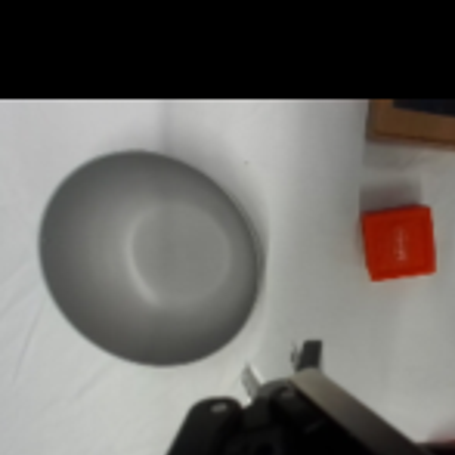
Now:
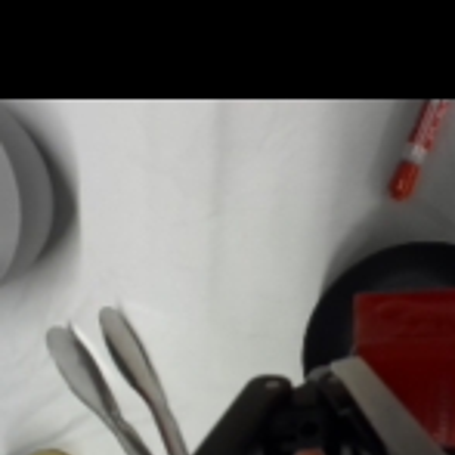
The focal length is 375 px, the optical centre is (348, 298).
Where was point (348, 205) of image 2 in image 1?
out of view
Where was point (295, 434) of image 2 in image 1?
on the gripper
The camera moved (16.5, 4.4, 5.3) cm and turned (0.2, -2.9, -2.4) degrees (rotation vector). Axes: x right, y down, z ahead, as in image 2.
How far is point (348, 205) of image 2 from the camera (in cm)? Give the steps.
In image 1: out of view, so can't triangulate
Depth ≈ 30.3 cm
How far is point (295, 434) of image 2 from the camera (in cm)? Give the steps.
In image 1: it moves with the camera, so can't triangulate
Depth ≈ 10.6 cm
